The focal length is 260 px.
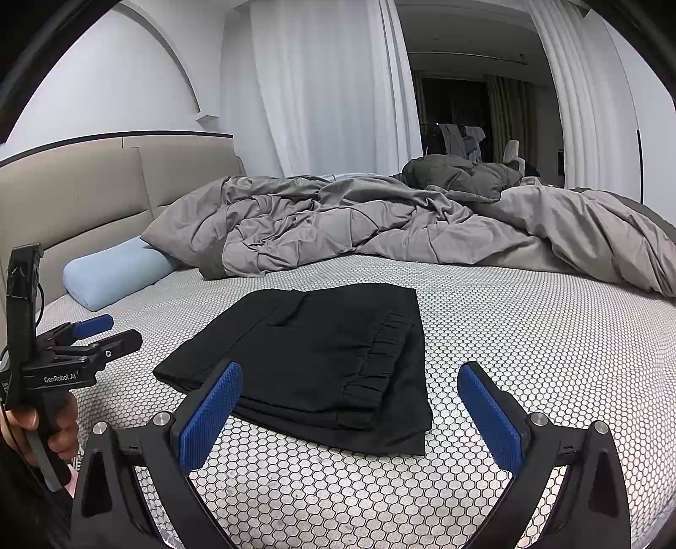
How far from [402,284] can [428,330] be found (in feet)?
0.605

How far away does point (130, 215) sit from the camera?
1015 mm

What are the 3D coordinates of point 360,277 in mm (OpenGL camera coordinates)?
(28, 28, -584)

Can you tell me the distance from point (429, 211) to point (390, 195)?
0.148 meters

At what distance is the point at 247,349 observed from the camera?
0.291 m

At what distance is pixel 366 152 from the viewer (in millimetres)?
1874

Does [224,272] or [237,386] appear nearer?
[237,386]

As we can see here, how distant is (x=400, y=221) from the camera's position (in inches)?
29.66

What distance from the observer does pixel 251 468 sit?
0.165 metres

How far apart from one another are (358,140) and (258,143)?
3.081ft

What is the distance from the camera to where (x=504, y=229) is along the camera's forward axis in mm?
579

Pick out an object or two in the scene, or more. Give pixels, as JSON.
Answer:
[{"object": "beige headboard", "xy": [84, 186]}]

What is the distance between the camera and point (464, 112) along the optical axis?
331.0cm

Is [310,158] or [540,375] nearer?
[540,375]

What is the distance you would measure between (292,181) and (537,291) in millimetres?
939

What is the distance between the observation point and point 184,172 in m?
1.422

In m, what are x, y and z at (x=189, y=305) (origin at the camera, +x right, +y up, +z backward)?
(-0.348, -0.034, -0.502)

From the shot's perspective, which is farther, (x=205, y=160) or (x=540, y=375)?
(x=205, y=160)
